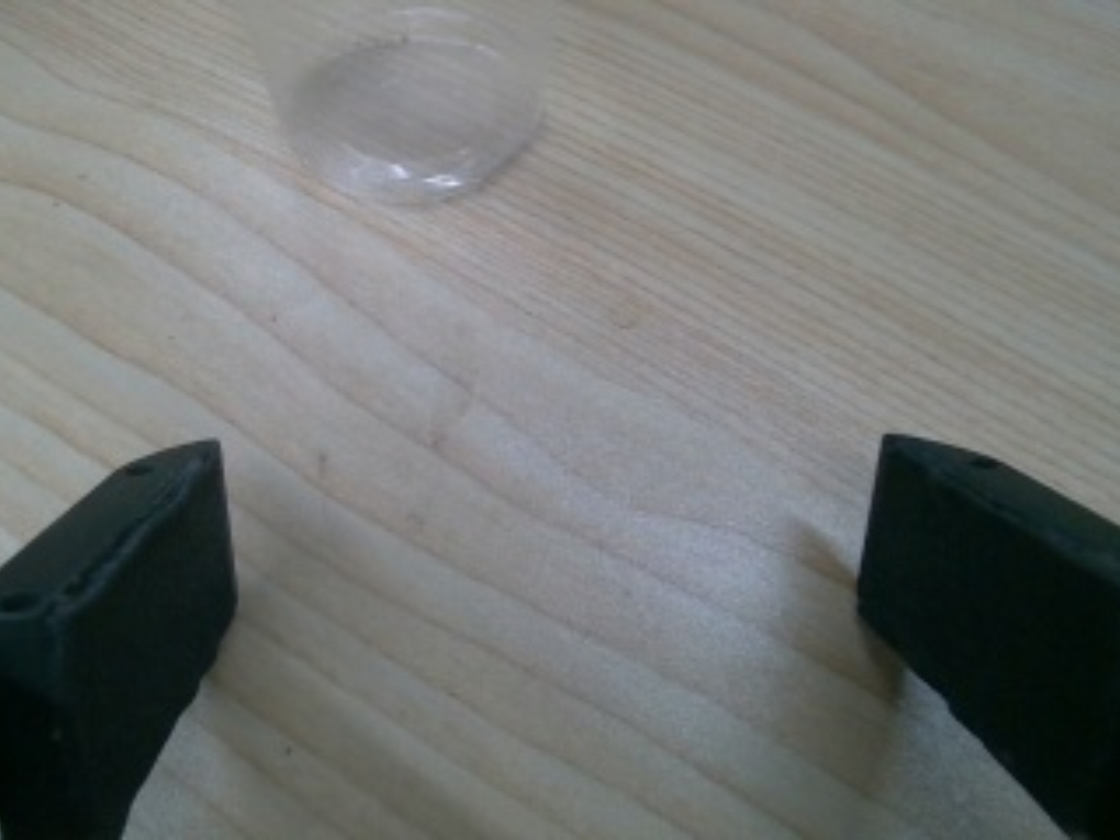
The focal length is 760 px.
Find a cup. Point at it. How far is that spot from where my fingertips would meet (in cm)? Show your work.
Where the fingertips would meet: pixel (538, 464), depth ~ 11.2 cm
Cup: pixel (404, 78), depth ~ 14.9 cm
Ahead = object depth - fingertip depth = 14.9 - 11.2 = 3.7 cm
Right of the fingertips ~ -2.3 cm
Down from the fingertips ~ -7.4 cm
Total distance = sqrt(ahead**2 + right**2 + down**2) = sqrt(3.7**2 + (-2.3)**2 + (-7.4)**2) = 8.6 cm
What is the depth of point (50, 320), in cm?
12.1
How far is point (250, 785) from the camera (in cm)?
8.9
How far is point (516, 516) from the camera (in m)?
0.105
